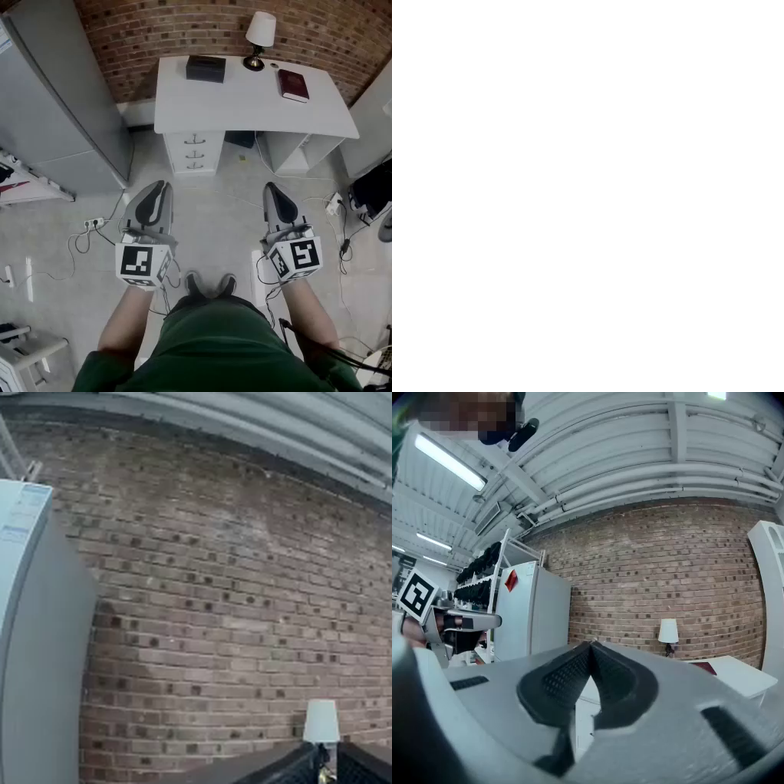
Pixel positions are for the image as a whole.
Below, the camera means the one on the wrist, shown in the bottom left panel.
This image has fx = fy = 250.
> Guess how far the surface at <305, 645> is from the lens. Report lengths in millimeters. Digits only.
1094
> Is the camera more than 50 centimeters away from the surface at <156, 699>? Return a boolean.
True
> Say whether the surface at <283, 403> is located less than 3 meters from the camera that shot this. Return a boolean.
True
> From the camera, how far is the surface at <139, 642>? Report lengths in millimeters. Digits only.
1084
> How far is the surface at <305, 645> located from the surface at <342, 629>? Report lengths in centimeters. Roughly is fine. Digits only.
24
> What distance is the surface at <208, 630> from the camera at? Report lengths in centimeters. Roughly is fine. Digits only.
111
